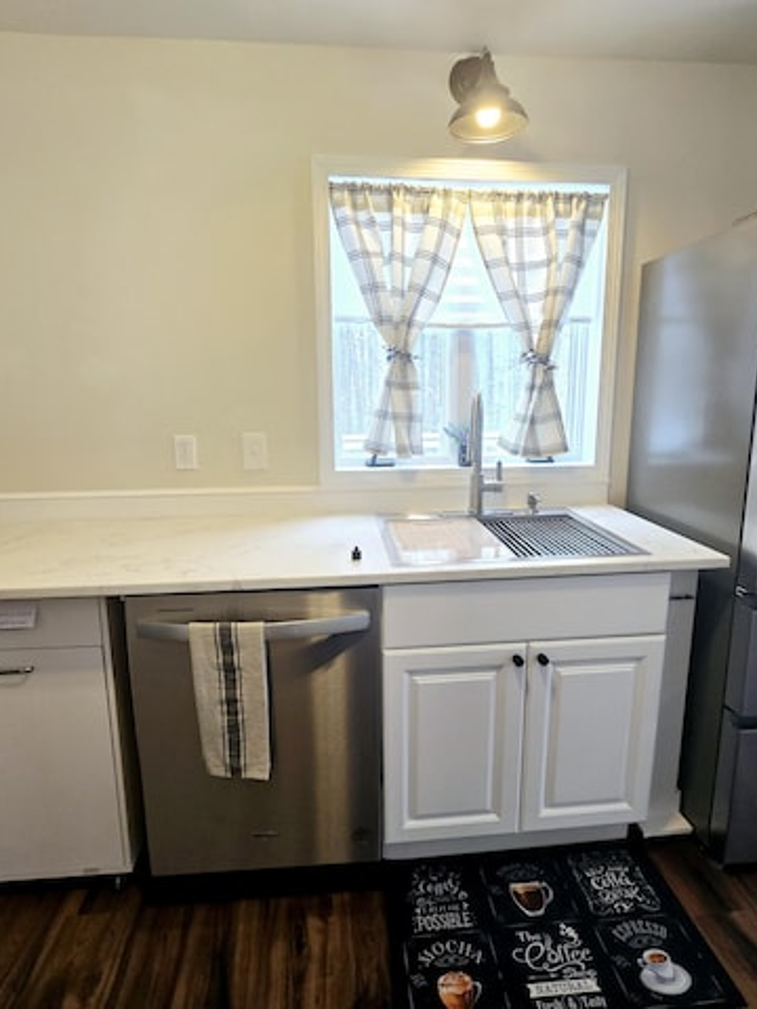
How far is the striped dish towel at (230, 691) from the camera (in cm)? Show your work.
Edge pixels: (226, 622), (234, 778)
Real size ~ 38.4 cm
Size in pixels = sqrt((234 - 226)**2 + (778 - 622)**2) = 156 px
Focal length ~ 580 px
Depth = focal length * real size / size in pixels = 580 * 38.4 / 156 = 142.8 cm
